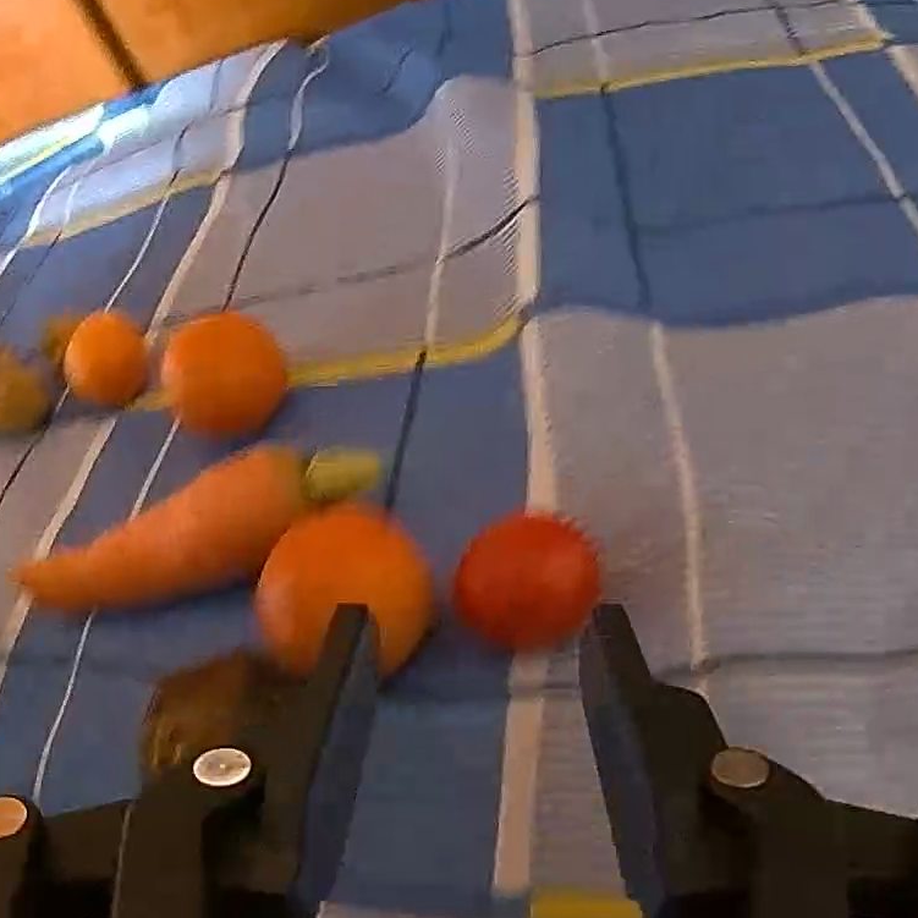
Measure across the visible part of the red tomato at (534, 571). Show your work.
True span ≈ 3.1 cm
Edge pixels: (488, 642), (569, 518)
Span in pixels = √((569 − 488)² + (642 − 518)²) = 148 px
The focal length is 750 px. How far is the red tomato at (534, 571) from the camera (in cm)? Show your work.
Distance = focal length × true span ÷ span in pixels = 750 × 3.1 ÷ 148 = 15.7 cm
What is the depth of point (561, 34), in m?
0.343
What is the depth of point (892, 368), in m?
0.177
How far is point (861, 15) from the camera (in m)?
0.291
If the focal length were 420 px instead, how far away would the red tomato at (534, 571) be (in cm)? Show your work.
Distance = focal length × true span ÷ span in pixels = 420 × 3.1 ÷ 148 = 8.8 cm
